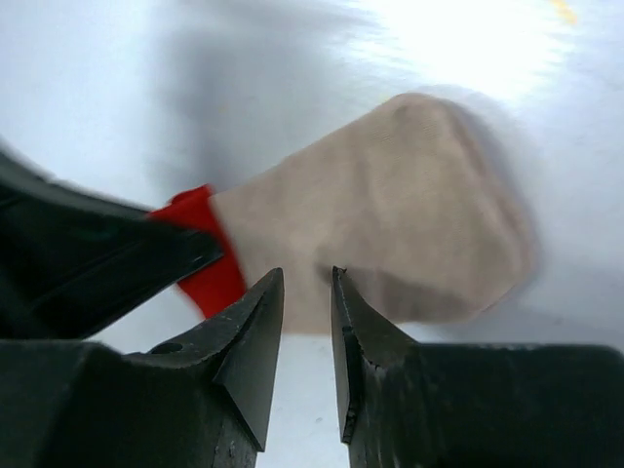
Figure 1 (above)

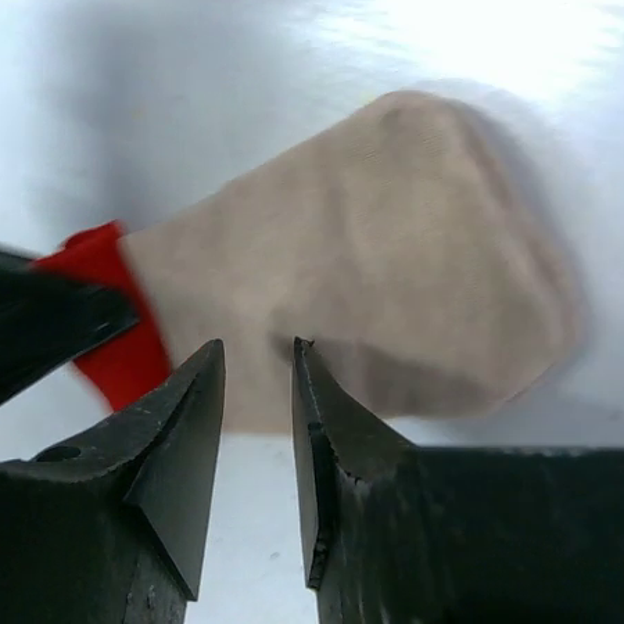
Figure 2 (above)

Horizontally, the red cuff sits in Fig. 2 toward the left.
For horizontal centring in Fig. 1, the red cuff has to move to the right.
